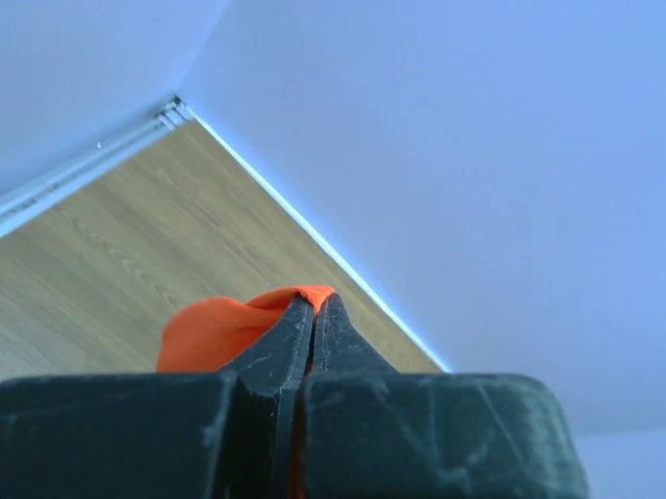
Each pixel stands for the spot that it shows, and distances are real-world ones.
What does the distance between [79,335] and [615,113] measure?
75.7cm

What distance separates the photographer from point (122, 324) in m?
0.538

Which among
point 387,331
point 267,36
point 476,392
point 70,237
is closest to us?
point 476,392

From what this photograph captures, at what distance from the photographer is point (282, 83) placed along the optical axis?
0.690 m

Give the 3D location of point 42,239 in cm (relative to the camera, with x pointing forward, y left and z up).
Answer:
(51.4, 37.5, 2.0)

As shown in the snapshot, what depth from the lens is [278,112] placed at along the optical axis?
727 millimetres

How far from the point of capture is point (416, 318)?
92.8 cm

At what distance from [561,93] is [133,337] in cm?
66.9

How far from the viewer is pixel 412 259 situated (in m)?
0.826

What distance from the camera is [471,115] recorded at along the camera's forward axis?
2.018 ft

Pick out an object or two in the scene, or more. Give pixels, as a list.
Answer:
- cloth (224, 324)

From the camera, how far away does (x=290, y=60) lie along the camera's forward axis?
26.00 inches

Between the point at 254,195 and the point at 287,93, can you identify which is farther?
the point at 254,195

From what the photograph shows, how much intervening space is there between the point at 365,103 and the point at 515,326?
0.541m

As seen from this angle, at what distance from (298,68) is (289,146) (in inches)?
5.68

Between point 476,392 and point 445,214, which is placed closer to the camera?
point 476,392

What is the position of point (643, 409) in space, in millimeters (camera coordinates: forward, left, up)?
(849, -648, -324)

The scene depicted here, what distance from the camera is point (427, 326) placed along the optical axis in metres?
0.933
